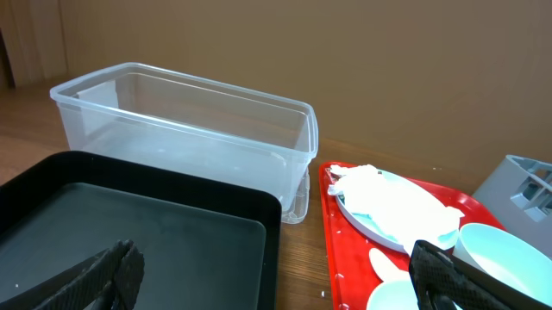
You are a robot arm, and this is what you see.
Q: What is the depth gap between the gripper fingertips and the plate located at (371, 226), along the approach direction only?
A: Looks like 9.0 in.
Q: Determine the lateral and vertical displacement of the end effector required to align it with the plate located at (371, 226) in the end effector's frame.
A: To line the gripper up with the plate located at (371, 226) in its own frame, it should move 5.1 in to the right and 7.1 in down.
